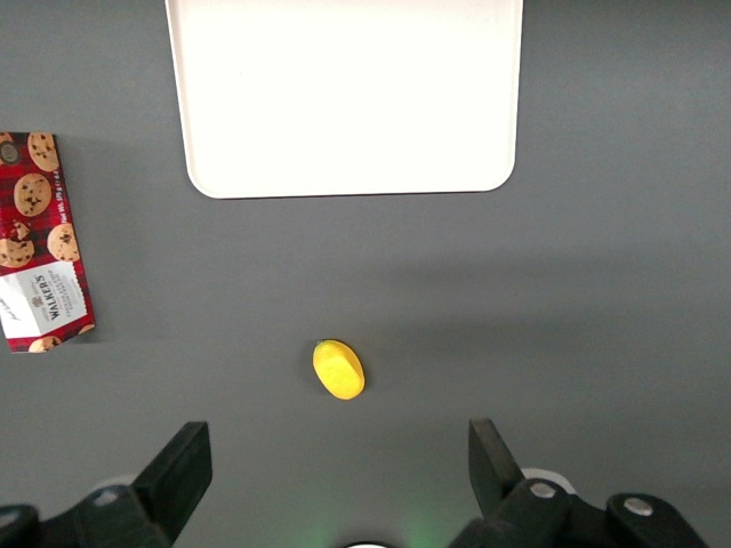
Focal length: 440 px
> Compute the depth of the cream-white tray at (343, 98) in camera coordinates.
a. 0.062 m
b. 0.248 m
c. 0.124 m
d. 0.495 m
d
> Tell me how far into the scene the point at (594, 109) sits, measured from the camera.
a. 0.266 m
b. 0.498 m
b
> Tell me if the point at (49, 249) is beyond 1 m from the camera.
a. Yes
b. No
b
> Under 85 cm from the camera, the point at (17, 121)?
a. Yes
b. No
a
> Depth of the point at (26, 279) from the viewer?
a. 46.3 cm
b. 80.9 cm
a
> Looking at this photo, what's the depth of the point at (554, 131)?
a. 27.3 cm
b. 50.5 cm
b
